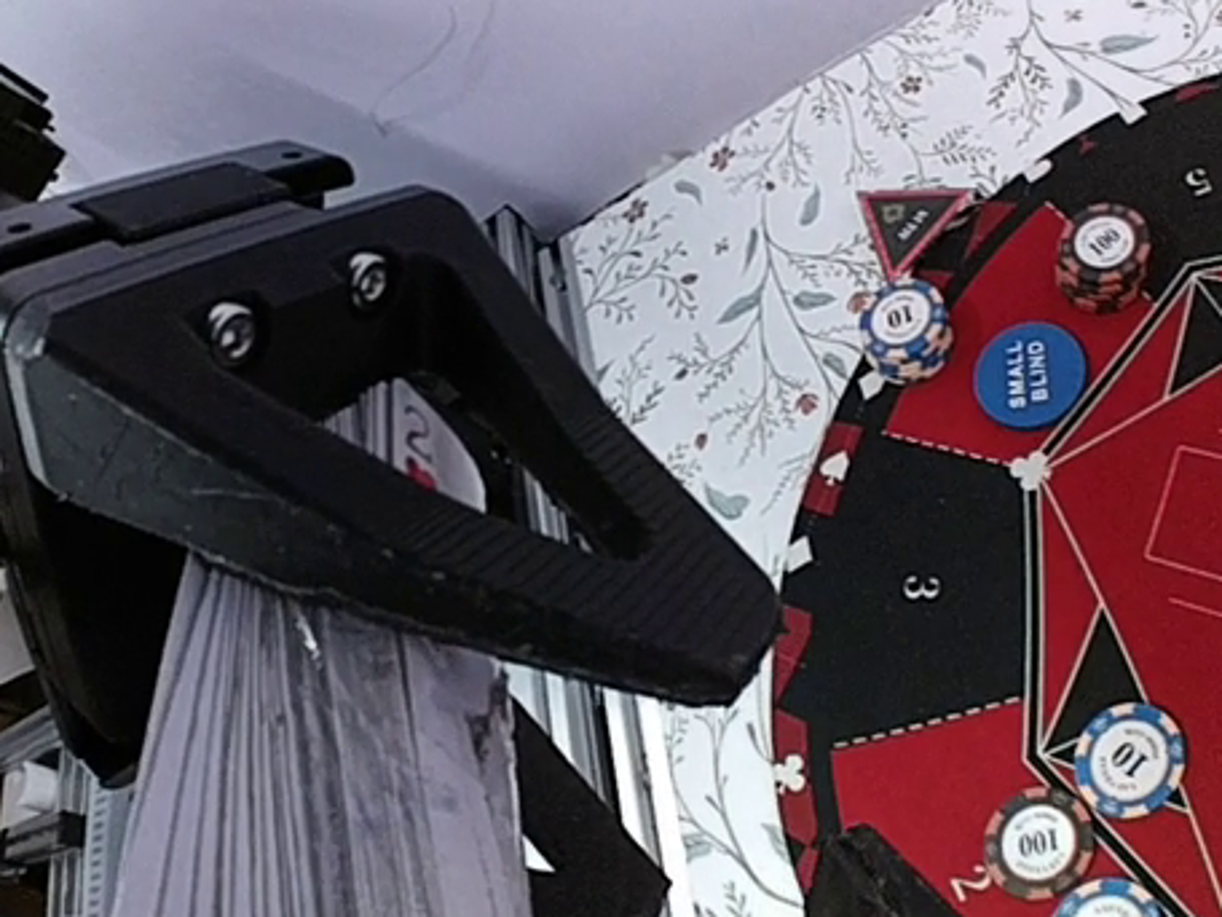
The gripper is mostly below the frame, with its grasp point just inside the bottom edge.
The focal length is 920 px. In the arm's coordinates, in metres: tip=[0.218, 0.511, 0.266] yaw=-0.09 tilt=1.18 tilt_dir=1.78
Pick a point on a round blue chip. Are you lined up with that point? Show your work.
Round blue chip: pixel (1027, 382)
Where the gripper would land, going straight down: (571, 878)
Offset right in the image ≈ 0.060 m
Offset up in the image ≈ 0.195 m
Image right, in the arm's axes = (cos(yaw), sin(yaw)) = (cos(-0.09), sin(-0.09)) = (0.996, -0.090)
Image up, in the arm's axes = (-sin(yaw), cos(yaw)) = (0.090, 0.996)
Move = offset right × image right + offset up × image up = 0.060 × (0.996, -0.090) + 0.195 × (0.090, 0.996) = (0.077, 0.189) m
Goal = tip + move = (0.218, 0.511) + (0.077, 0.189) = (0.295, 0.700) m
Length of the move = √(0.077² + 0.189²) = 0.204 m
Lined up (within 0.02 m)? 0.204 ≥ 0.02, so no
